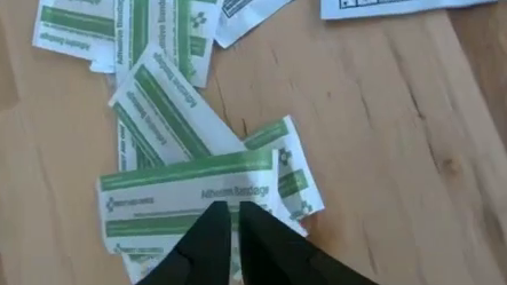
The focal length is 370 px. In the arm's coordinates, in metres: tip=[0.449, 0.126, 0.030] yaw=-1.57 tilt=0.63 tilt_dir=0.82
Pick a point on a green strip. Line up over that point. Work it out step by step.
Green strip: at (245, 161)
Where the gripper would land: (267, 205)
Offset right in the picture: about -0.008 m
Offset up in the picture: about 0.016 m
Picture right, in the arm's axes = (cos(yaw), sin(yaw)) = (cos(-1.57), sin(-1.57)) = (0.001, -1.000)
Picture up, in the arm's axes = (-sin(yaw), cos(yaw)) = (1.000, 0.001)
Move = offset right * picture right + offset up * picture up = -0.008 * (0.001, -1.000) + 0.016 * (1.000, 0.001) = (0.016, 0.008) m
Target = tip + move = (0.449, 0.126) + (0.016, 0.008) = (0.465, 0.134) m
Distance to move = sqrt(0.016^2 + 0.008^2) = 0.018 m
Lined up to begin with (within 0.02 m)? 0.018 < 0.02, so yes
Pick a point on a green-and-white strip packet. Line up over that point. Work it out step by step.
Green-and-white strip packet: at (276, 137)
Where the gripper would land: (267, 205)
Offset right in the picture: about 0.003 m
Offset up in the picture: about 0.025 m
Picture right, in the arm's axes = (cos(yaw), sin(yaw)) = (cos(-1.57), sin(-1.57)) = (0.001, -1.000)
Picture up, in the arm's axes = (-sin(yaw), cos(yaw)) = (1.000, 0.001)
Move = offset right * picture right + offset up * picture up = 0.003 * (0.001, -1.000) + 0.025 * (1.000, 0.001) = (0.025, -0.003) m
Target = tip + move = (0.449, 0.126) + (0.025, -0.003) = (0.474, 0.123) m
Distance to move = sqrt(0.025^2 + (-0.003)^2) = 0.025 m
Lined up to begin with (within 0.02 m)? 0.025 >= 0.02, so no
